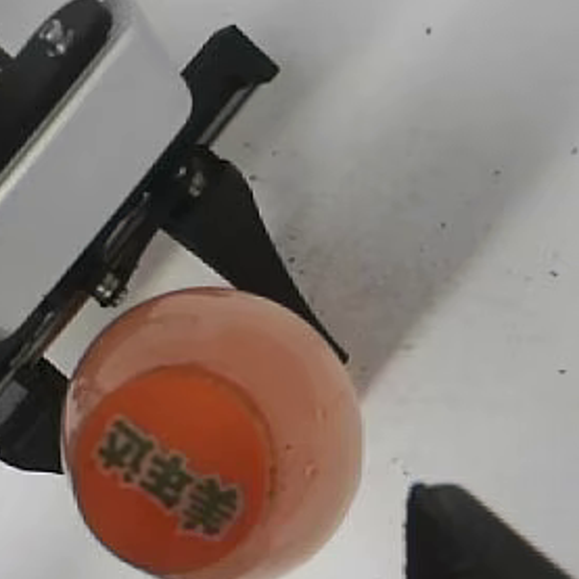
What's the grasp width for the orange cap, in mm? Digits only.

29

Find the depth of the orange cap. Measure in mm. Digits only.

144

